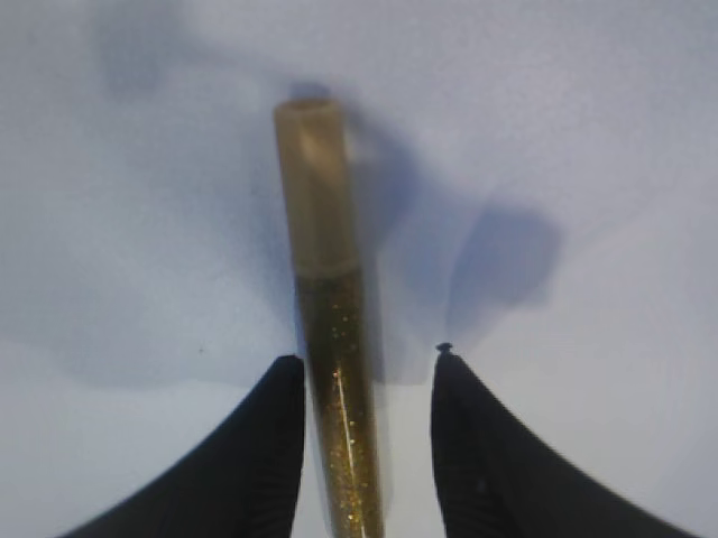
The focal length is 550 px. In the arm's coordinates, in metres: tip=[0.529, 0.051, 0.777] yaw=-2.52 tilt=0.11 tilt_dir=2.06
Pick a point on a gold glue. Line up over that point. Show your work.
Gold glue: pixel (328, 337)
Spot straight below the gripper: (369, 396)
Gap right in the picture ≈ -0.008 m
Gap up in the picture ≈ 0.016 m
Picture right, in the arm's axes = (cos(yaw), sin(yaw)) = (cos(-2.52), sin(-2.52)) = (-0.813, -0.582)
Picture up, in the arm's axes = (-sin(yaw), cos(yaw)) = (0.582, -0.813)
Move = gap right * picture right + gap up * picture up = -0.008 * (-0.813, -0.582) + 0.016 * (0.582, -0.813) = (0.016, -0.008) m
Target = tip + move = (0.529, 0.051) + (0.016, -0.008) = (0.545, 0.043) m
Distance to move = sqrt(0.016^2 + (-0.008)^2) = 0.018 m
Lined up already (within 0.02 m)? 0.018 < 0.02, so yes
